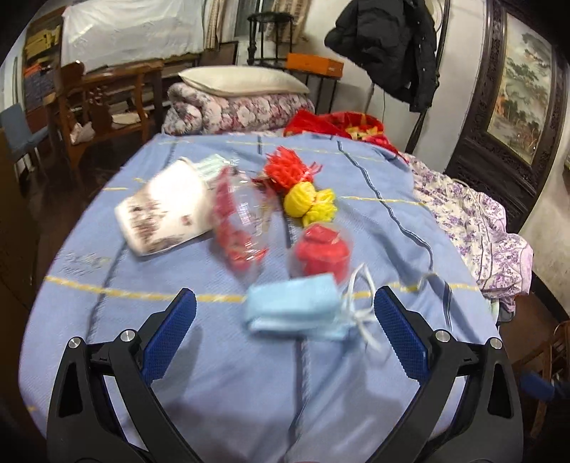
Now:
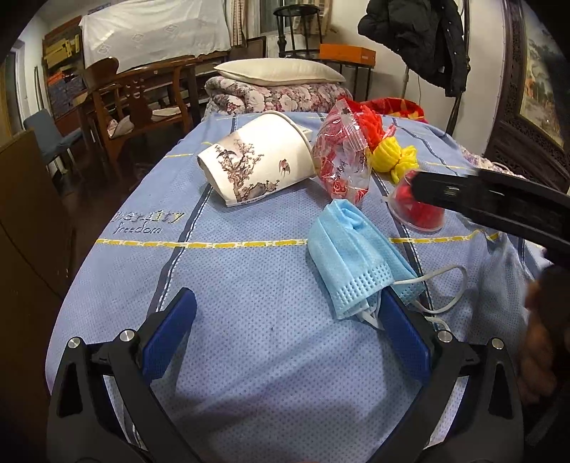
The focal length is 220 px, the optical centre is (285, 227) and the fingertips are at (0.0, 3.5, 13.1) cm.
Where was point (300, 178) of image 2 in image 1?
[204, 230]
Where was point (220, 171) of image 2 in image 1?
[130, 228]
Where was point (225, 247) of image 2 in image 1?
[134, 297]
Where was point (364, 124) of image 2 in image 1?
[277, 169]
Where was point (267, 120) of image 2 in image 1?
[177, 171]
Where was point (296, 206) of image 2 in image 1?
[196, 260]
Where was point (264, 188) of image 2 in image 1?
[170, 242]
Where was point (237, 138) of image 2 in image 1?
[148, 193]
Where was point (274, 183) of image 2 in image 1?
[179, 237]
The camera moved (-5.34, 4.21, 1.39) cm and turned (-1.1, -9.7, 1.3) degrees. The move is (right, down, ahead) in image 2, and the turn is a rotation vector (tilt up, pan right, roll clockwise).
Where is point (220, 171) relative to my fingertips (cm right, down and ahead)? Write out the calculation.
In image 1: (130, 228)
Lens distortion: significant, but it mostly cancels in the depth
With the camera's turn undone = (130, 228) rotated by (1.1, 9.7, -1.3) degrees = (180, 227)
Disparity in y = 227 - 171 = 56 px
Pixels from centre = 227 - 227 = 0 px
Depth = (focal length · move down - pixels from centre · move ahead) / disparity = (220 · 4.21 - 0 · 1.39) / 56 = (926.2 - 0) / 56 = 926.2 / 56 = 16.5 cm
Right of the camera ≈ -5.2 cm
Down from the camera ≈ -4.5 cm
From the fingertips = (right, down, depth) - fingertips = (-5.2, -4.5, 16.5) - (0.0, 3.5, 13.1) = (-5.2, -8.0, 3.4) cm
Is that point where the fingertips would close? no
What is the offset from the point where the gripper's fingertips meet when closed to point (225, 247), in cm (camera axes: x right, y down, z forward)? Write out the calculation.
In image 1: (134, 297)
Lens distortion: too large to triangulate
Depth ≈ 14.5 cm
Right of the camera ≈ -4.1 cm
Down from the camera ≈ 1.4 cm
From the fingertips = (right, down, depth) - fingertips = (-4.1, 1.4, 14.5) - (0.0, 3.5, 13.1) = (-4.1, -2.1, 1.4) cm
Is that point where the fingertips would close? no
